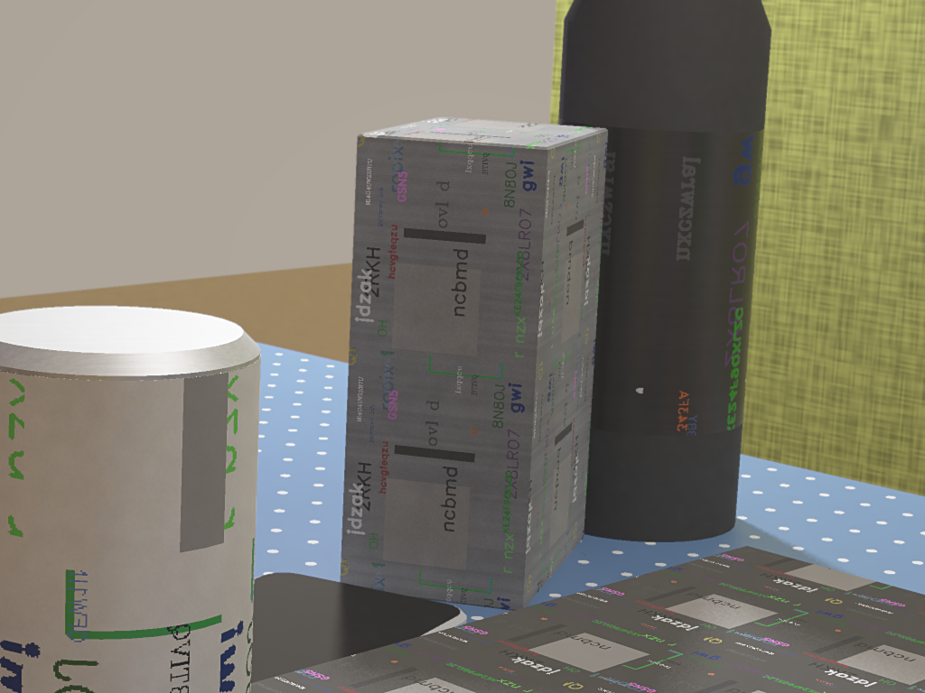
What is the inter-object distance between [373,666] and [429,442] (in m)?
0.152

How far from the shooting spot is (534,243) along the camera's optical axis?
0.654 m

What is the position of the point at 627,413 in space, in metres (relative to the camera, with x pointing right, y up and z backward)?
(0.060, -0.024, -0.757)

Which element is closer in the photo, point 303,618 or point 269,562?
point 303,618

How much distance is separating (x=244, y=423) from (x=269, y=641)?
0.171 meters

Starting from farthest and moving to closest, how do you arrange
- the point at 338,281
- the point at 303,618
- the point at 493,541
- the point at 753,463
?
the point at 338,281
the point at 753,463
the point at 493,541
the point at 303,618

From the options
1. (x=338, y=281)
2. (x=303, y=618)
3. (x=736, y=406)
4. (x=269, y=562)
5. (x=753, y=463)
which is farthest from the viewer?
(x=338, y=281)

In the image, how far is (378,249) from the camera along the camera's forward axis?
2.189ft

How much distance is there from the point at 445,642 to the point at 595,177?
225 millimetres

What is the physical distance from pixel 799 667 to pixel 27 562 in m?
0.212

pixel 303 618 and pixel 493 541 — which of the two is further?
pixel 493 541

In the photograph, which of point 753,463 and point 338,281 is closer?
point 753,463

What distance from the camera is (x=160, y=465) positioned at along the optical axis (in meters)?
0.437

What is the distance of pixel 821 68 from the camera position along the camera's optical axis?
119.6cm

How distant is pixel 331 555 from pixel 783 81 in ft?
1.916

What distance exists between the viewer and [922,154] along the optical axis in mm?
1158

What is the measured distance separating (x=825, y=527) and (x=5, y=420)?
1.424 feet

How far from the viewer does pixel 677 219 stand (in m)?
0.744

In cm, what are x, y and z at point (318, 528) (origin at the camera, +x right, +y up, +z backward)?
(-5.2, -6.6, -76.2)

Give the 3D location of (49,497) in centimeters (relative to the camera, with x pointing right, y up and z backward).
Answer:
(-8.6, -3.1, -43.5)

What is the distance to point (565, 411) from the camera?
71.1cm

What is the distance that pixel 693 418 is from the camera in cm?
76.0

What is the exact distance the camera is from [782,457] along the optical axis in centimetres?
124.2
